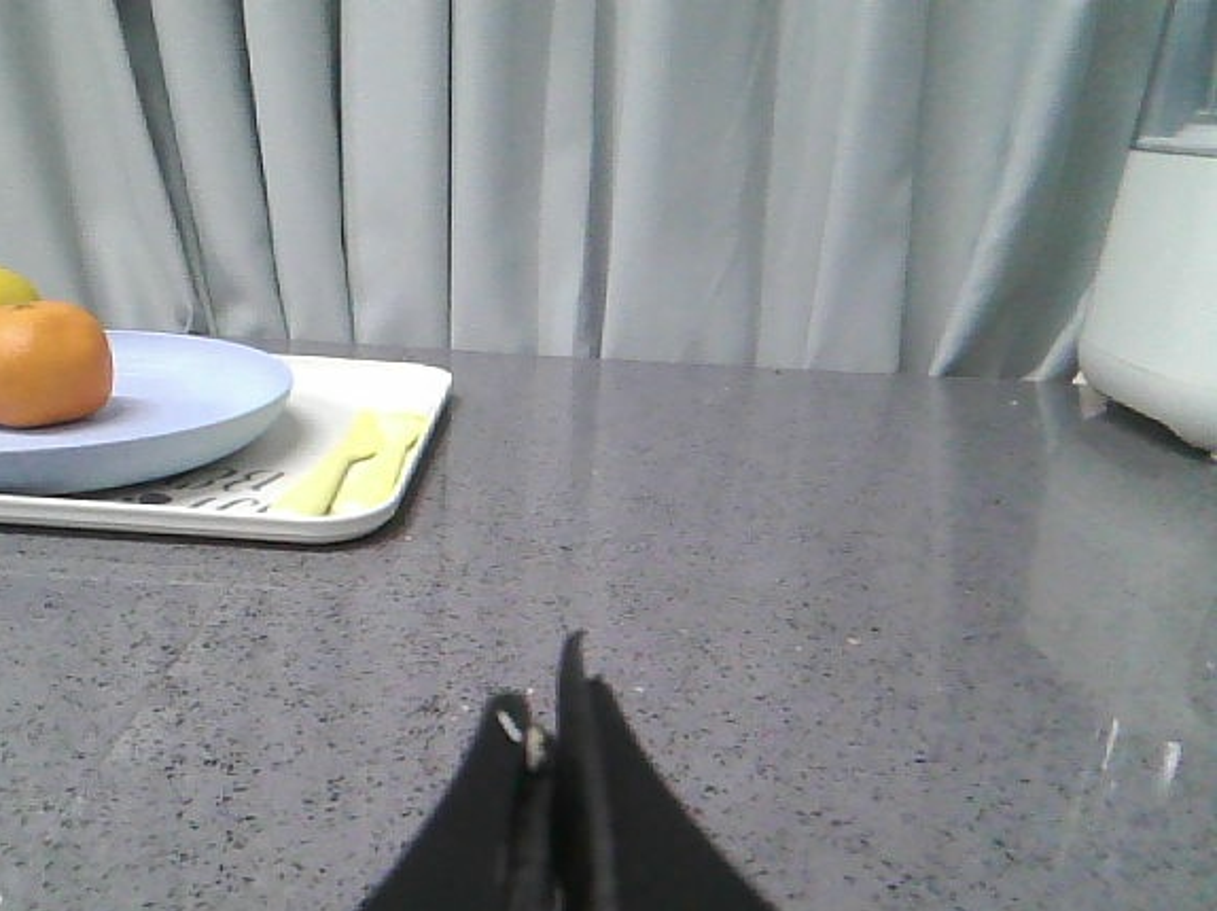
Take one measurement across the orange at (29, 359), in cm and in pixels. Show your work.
Real span ≈ 5.8 cm
Edges: (21, 304), (39, 424)
Apparent span = √((39 - 21)² + (424 - 304)²) = 121 px
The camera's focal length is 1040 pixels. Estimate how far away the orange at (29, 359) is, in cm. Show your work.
Depth = focal length · real span / apparent span = 1040 · 5.8 / 121 = 49.9 cm
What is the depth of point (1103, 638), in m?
0.385
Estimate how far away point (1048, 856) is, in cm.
26.8
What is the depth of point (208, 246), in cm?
75.5
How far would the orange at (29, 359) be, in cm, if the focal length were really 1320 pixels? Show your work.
Depth = focal length · real span / apparent span = 1320 · 5.8 / 121 = 63.3 cm
